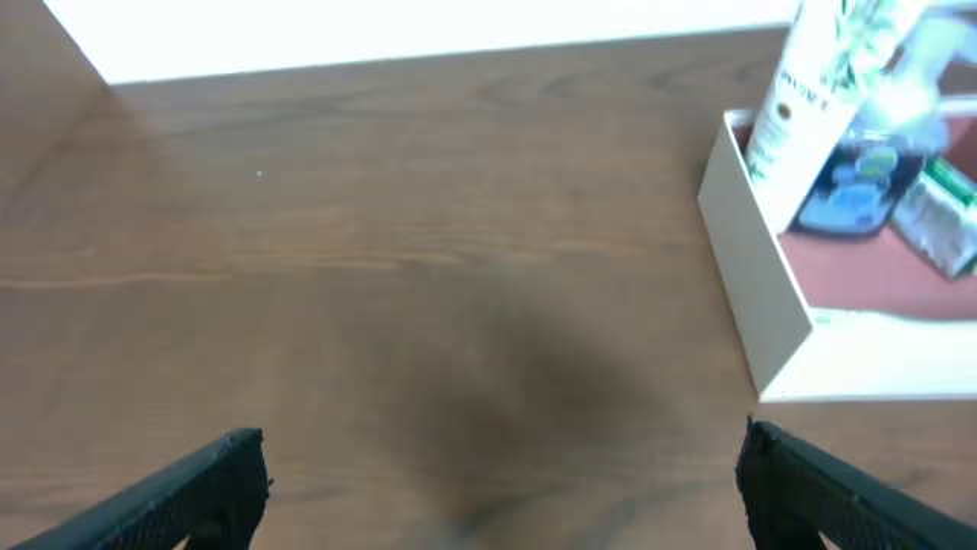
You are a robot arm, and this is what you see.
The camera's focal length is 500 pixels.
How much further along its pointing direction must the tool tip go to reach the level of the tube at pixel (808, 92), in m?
0.240 m.
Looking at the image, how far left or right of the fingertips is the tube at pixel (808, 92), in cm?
18.8 cm to the right.
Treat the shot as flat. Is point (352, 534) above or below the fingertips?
Below.
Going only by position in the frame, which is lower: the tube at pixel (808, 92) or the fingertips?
The fingertips.
